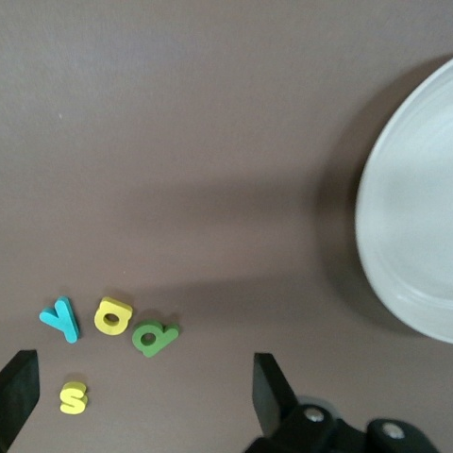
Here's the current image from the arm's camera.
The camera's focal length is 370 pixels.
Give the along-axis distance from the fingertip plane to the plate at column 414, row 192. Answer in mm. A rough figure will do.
83 mm
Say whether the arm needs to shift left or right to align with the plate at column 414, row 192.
right
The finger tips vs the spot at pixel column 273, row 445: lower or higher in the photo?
higher
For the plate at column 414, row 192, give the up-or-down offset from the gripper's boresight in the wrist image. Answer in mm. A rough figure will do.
up: 74 mm
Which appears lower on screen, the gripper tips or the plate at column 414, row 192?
the gripper tips
